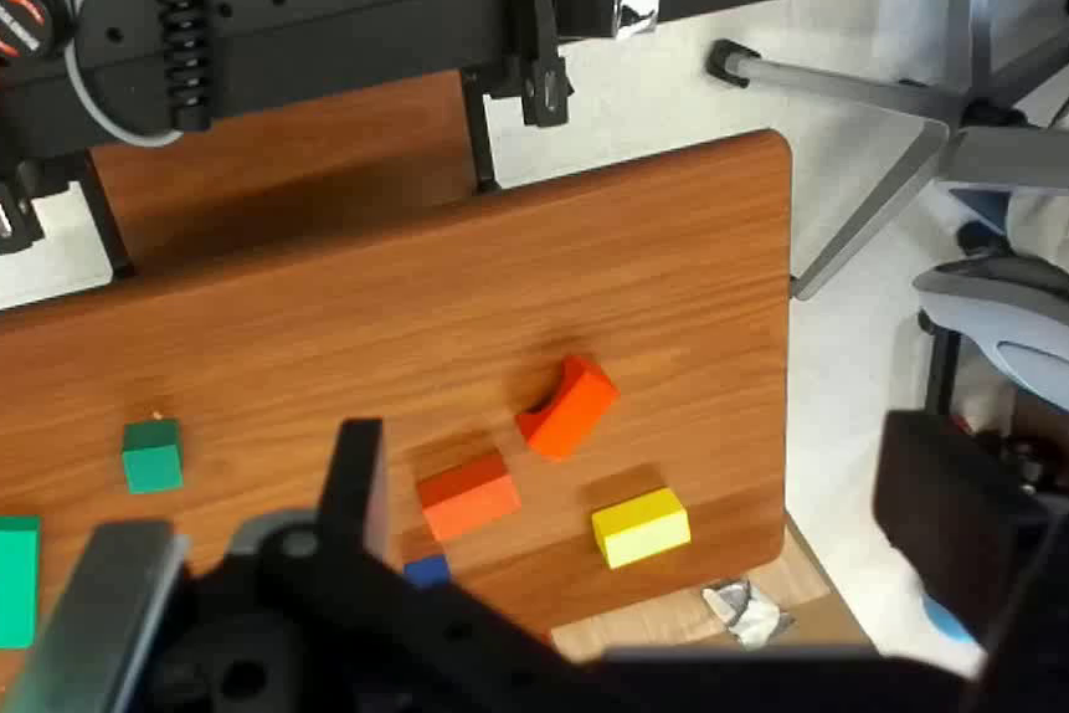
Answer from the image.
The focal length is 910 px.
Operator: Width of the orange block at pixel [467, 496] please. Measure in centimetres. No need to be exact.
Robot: 4 cm
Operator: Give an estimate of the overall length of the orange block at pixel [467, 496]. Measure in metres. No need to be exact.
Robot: 0.06 m
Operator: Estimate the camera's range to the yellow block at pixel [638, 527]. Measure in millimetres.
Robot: 639 mm
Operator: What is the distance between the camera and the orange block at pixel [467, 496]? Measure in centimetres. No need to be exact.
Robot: 59 cm
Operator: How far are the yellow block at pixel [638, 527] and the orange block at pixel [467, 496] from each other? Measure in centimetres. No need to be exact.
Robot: 13 cm
